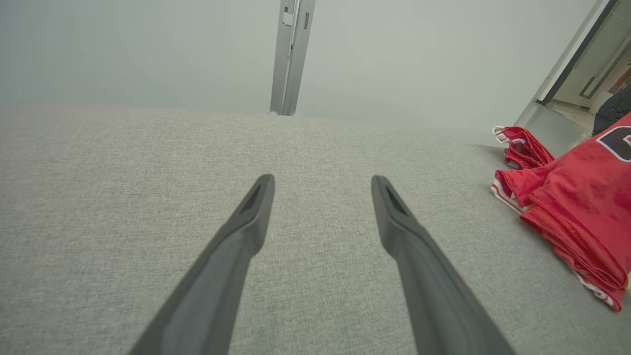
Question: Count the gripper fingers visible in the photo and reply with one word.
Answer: Two

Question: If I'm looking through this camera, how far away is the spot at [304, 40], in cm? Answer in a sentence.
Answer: Measured from the camera, the spot at [304, 40] is 60.0 cm away.

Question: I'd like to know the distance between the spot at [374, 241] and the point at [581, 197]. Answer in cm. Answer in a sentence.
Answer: Between the spot at [374, 241] and the point at [581, 197], the distance is 24.7 cm.

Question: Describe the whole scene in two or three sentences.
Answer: Two dark grey gripper fingers reach in from the bottom edge over a broad, plain grey surface with a fabric-like texture. A bunched piece of red cloth with white trim lies at the right, partly cut off by the edge of the photo. Behind the surface is a pale, smooth backdrop with a metal upright near the middle, and part of a doorway-like opening shows at the upper right.

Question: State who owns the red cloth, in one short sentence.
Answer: I can't tell from the photo who owns the red cloth.

